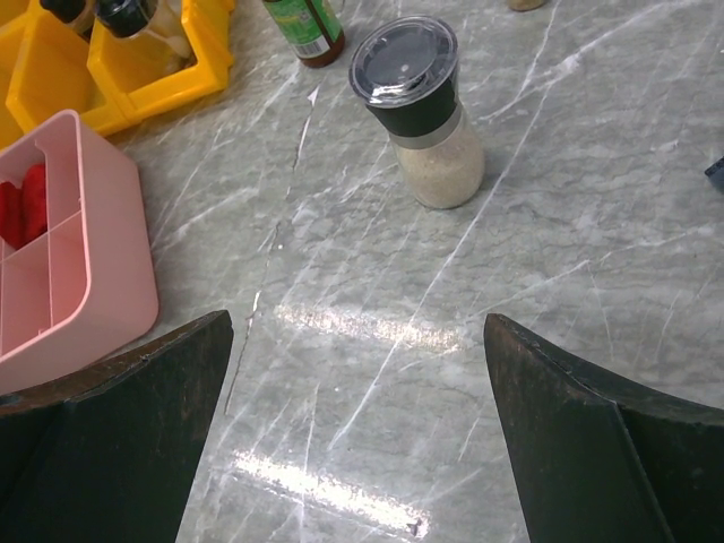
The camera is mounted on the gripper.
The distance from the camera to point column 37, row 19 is 53.5 cm.
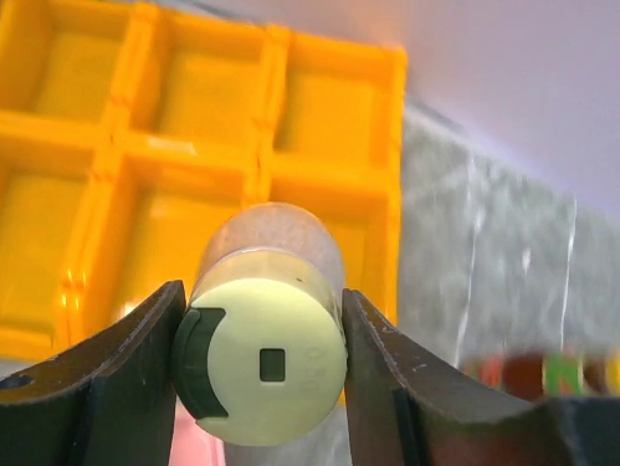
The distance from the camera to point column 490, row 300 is 47.7 cm.
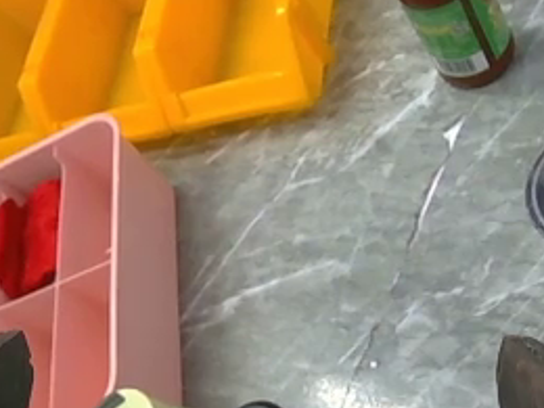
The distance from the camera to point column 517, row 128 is 51.3 cm.
